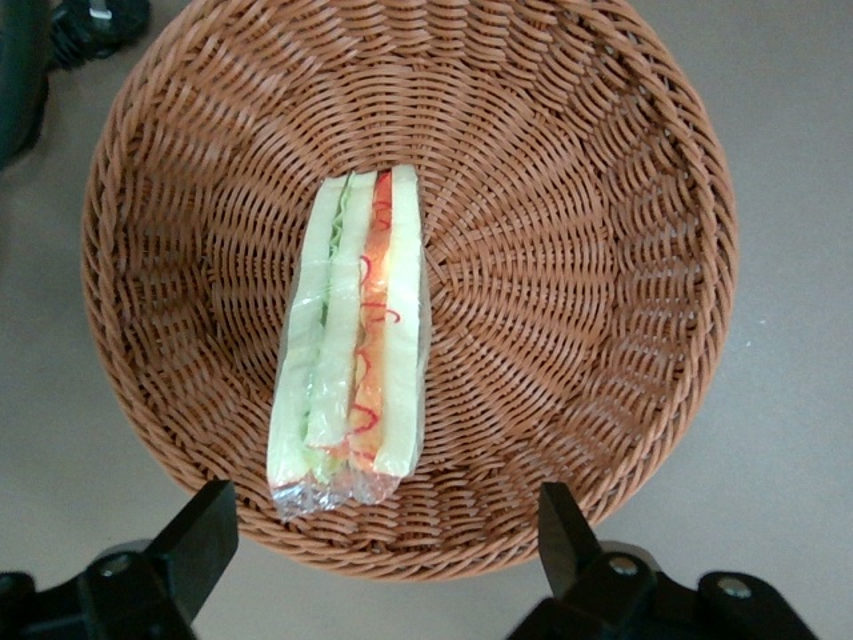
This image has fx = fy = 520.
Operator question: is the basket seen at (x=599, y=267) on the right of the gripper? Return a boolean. true
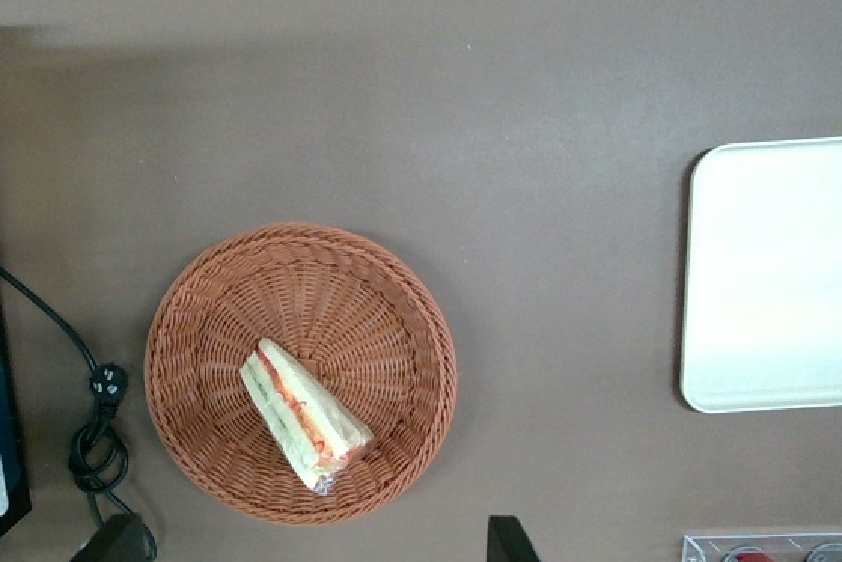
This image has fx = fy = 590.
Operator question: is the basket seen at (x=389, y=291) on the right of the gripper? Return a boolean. true
